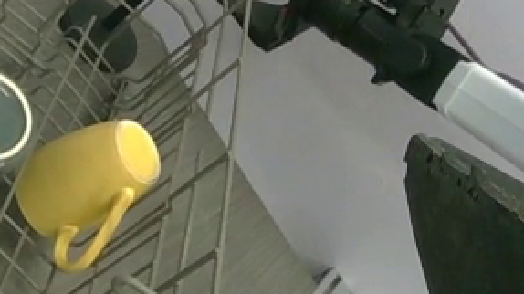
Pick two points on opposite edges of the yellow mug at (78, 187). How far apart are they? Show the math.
Actual span ≈ 11.7 cm
Edges: (43, 234), (130, 121)
Span in the image = sqrt((130 - 43)^2 + (234 - 121)^2) = 143 px
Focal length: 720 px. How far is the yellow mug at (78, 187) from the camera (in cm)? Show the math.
Distance = focal length * actual span / span in the image = 720 * 11.7 / 143 = 58.9 cm
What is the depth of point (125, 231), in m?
0.73
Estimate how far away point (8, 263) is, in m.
0.59
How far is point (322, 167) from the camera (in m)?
0.95
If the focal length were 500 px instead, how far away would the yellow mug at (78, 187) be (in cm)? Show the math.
Distance = focal length * actual span / span in the image = 500 * 11.7 / 143 = 40.9 cm
